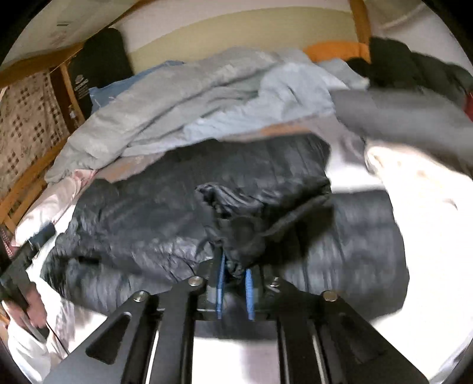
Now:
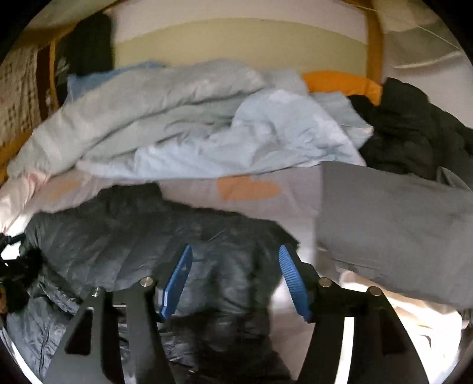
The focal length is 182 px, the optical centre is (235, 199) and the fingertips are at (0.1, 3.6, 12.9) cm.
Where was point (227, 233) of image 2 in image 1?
[282, 143]
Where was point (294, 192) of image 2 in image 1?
[320, 129]
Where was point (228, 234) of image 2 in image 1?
[283, 143]
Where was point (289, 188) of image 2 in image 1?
[316, 127]
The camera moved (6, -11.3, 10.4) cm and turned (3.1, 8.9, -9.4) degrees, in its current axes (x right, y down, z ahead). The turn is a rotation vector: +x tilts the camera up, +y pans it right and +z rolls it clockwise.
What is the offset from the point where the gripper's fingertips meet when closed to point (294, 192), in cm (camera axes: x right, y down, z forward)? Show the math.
In image 1: (320, 129)
Lens distortion: too large to triangulate
Estimated depth ≈ 35.2 cm
Right of the camera ≈ 11.8 cm
Down from the camera ≈ -1.4 cm
From the fingertips = (right, down, depth) - fingertips = (11.8, -1.4, 35.2) - (0.1, 3.6, 12.9) = (11.7, -5.0, 22.3) cm
If I closed now, would that point be between the fingertips? no
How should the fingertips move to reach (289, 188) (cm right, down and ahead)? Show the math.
In image 1: (316, 127)
Lens distortion: too large to triangulate
Estimated depth ≈ 36.3 cm
Right of the camera ≈ 11.1 cm
Down from the camera ≈ -2.3 cm
From the fingertips = (right, down, depth) - fingertips = (11.1, -2.3, 36.3) - (0.1, 3.6, 12.9) = (11.0, -5.9, 23.4) cm
If I closed now, would that point be between the fingertips? no
